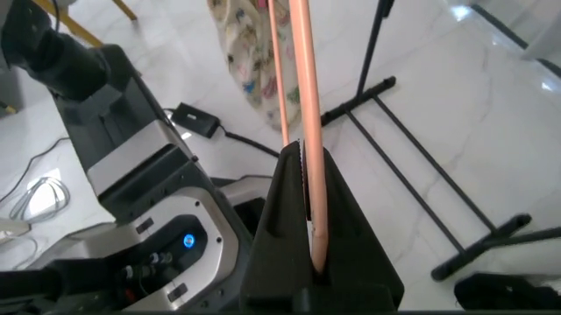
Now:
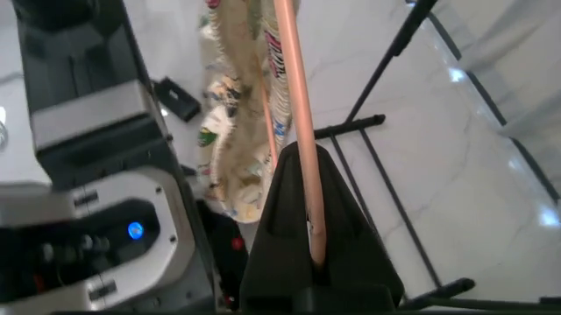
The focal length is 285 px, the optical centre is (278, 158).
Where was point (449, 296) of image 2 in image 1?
[506, 235]
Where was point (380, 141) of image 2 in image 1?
[397, 104]
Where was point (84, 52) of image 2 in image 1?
[109, 109]
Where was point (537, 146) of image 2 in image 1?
out of view
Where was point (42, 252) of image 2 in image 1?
[126, 273]
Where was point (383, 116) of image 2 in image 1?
[393, 78]
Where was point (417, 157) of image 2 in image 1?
[439, 108]
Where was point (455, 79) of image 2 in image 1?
[460, 17]
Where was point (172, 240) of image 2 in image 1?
[218, 241]
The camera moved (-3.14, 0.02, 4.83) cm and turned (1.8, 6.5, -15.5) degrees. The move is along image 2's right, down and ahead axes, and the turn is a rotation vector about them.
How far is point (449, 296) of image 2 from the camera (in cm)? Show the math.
Match in image 1: (506, 235)
Lens distortion: small
Without the rotation = (506, 235) rotated by (-1.8, -6.5, 15.5) degrees = (432, 289)
Shift in x = 432 − 449 = -17 px
Pixels from centre = 432 − 278 = 154 px
Depth = (focal length × move right − pixels from centre × move ahead) ÷ shift = (285 × (-3.14) − 154 × 4.83) ÷ (-17) = (-894.9 − 743.82) ÷ (-17) = -1638.72 ÷ (-17) = 96.4 cm
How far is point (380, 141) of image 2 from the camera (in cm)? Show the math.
Match in image 1: (397, 104)
Lens distortion: small
Without the rotation = (397, 104) rotated by (-1.8, -6.5, 15.5) degrees = (369, 143)
Shift in x = 369 − 380 = -11 px
Pixels from centre = 369 − 278 = 91 px
Depth = (focal length × move right − pixels from centre × move ahead) ÷ shift = (285 × (-3.14) − 91 × 4.83) ÷ (-11) = (-894.9 − 439.53) ÷ (-11) = -1334.43 ÷ (-11) = 121.3 cm
